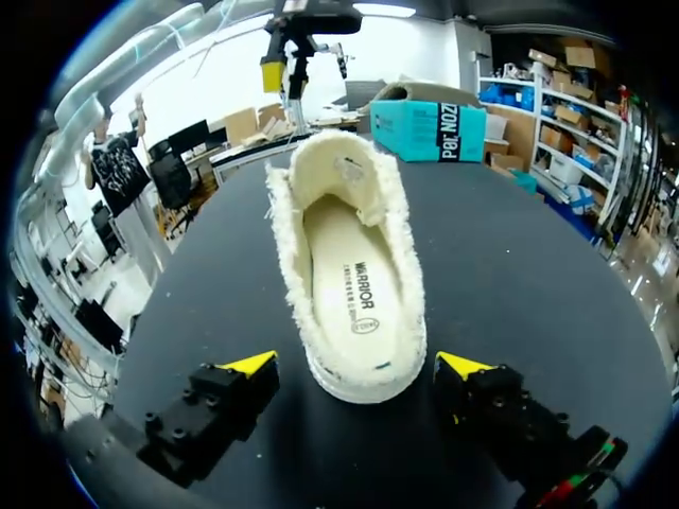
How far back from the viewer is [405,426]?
0.106 m

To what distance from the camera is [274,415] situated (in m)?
0.117

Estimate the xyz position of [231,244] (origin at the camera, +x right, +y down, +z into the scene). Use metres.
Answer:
(-0.167, -0.036, 0.270)

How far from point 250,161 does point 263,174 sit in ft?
3.076

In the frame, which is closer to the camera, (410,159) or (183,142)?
(410,159)

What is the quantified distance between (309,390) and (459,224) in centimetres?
24.6

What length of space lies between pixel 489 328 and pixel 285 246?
0.519 ft

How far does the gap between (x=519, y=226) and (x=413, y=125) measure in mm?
304

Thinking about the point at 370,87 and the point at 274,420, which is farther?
the point at 370,87

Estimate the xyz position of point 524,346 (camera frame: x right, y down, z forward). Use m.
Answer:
(0.133, 0.059, 0.128)

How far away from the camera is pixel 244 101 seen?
204.3 cm

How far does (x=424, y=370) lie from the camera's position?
0.434ft

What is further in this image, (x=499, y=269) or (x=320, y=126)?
(x=320, y=126)

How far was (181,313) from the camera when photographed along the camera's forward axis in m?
0.186

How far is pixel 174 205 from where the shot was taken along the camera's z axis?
1784 millimetres

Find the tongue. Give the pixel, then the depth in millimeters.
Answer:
[346, 164], 121 millimeters

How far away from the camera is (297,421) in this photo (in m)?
0.114

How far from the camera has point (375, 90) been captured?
2.265m
